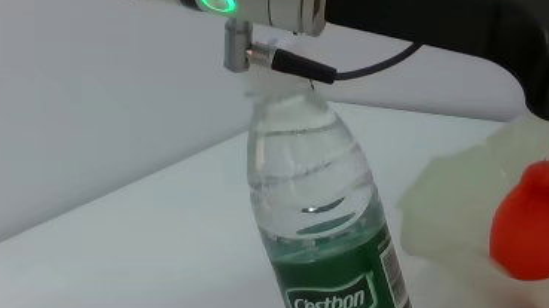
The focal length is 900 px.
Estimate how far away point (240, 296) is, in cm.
60.2
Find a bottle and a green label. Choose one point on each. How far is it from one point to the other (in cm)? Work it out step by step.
Bottle: at (317, 204), depth ≈ 41.2 cm
Green label: at (347, 299), depth ≈ 41.6 cm
Gap in the image plane ≈ 4.6 cm
Depth gap = 41.6 − 41.2 = 0.4 cm
Straight-line distance = √(gap in the image plane² + depth gap²) = √(4.6² + 0.4²) = 4.6 cm
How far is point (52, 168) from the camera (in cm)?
92.0
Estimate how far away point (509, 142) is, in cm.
57.5
